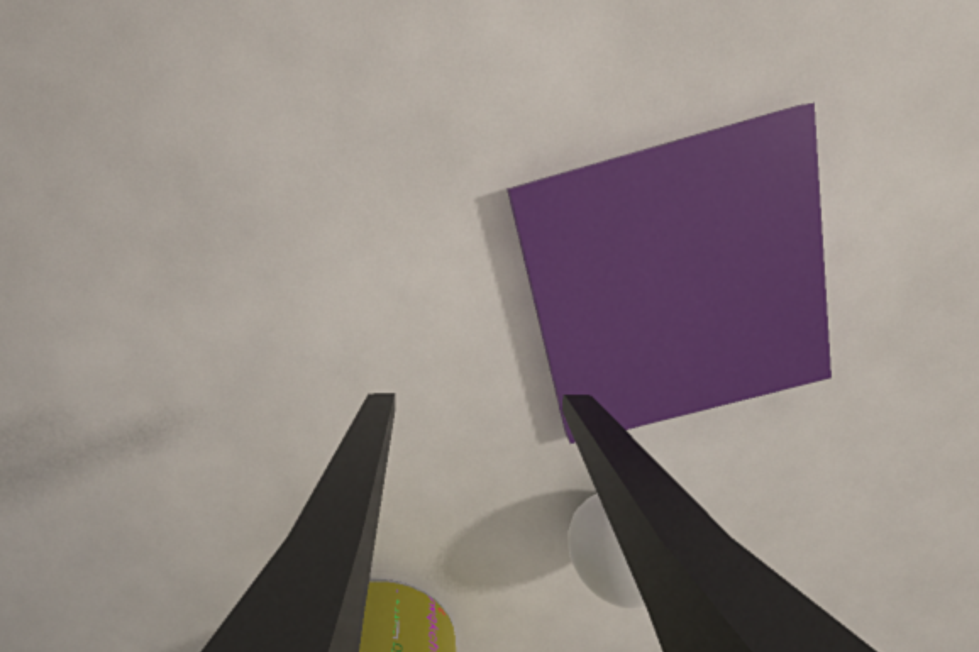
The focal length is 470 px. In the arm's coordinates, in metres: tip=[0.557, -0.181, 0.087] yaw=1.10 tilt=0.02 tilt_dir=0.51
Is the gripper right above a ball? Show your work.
Ball: at (602, 558)
Going straight down, the gripper lands at: (460, 306)
Gap right in the image ≈ 0.053 m
Gap up in the image ≈ -0.089 m
Image right, in the arm's axes = (cos(yaw), sin(yaw)) = (cos(1.10), sin(1.10)) = (0.454, 0.891)
Image up, in the arm's axes = (-sin(yaw), cos(yaw)) = (-0.891, 0.454)
Move = gap right × image right + gap up × image up = 0.053 × (0.454, 0.891) + (-0.089) × (-0.891, 0.454) = (0.103, 0.007) m
Target = tip + move = (0.557, -0.181) + (0.103, 0.007) = (0.660, -0.174) m
Length of the move = √(0.103² + 0.007²) = 0.103 m
Lined up (within 0.02 m)? 0.103 ≥ 0.02, so no
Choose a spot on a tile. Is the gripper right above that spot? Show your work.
Tile: at (683, 270)
Going straight down, the gripper lands at: (460, 306)
Gap right in the image ≈ 0.084 m
Gap up in the image ≈ 0.017 m
Image right, in the arm's axes = (cos(yaw), sin(yaw)) = (cos(1.10), sin(1.10)) = (0.454, 0.891)
Image up, in the arm's axes = (-sin(yaw), cos(yaw)) = (-0.891, 0.454)
Move = gap right × image right + gap up × image up = 0.084 × (0.454, 0.891) + 0.017 × (-0.891, 0.454) = (0.023, 0.083) m
Target = tip + move = (0.557, -0.181) + (0.023, 0.083) = (0.580, -0.098) m
Length of the move = √(0.023² + 0.083²) = 0.086 m
Lined up (within 0.02 m)? 0.086 ≥ 0.02, so no
